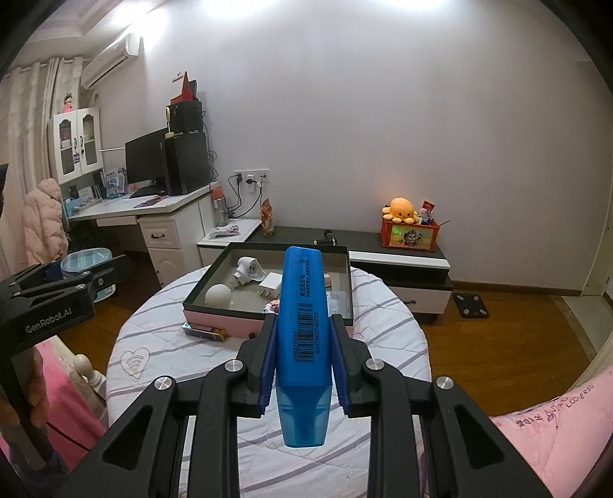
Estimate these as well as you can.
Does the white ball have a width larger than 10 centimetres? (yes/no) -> no
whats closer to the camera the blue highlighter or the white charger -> blue highlighter
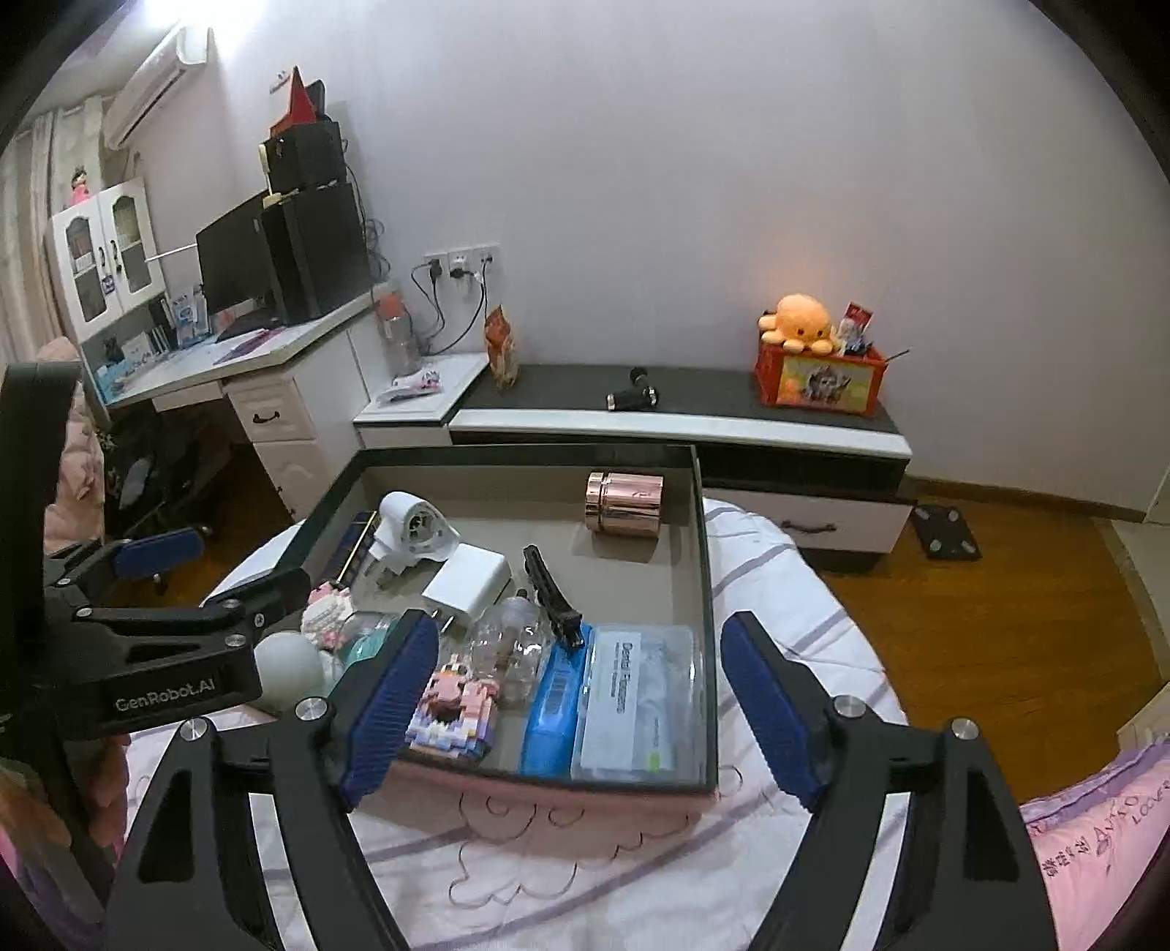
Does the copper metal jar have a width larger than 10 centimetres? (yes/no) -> no
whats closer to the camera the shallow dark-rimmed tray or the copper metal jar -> shallow dark-rimmed tray
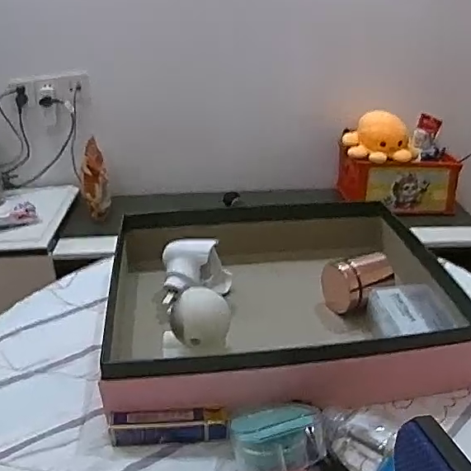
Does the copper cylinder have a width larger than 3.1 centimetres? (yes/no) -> yes
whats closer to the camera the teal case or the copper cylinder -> teal case
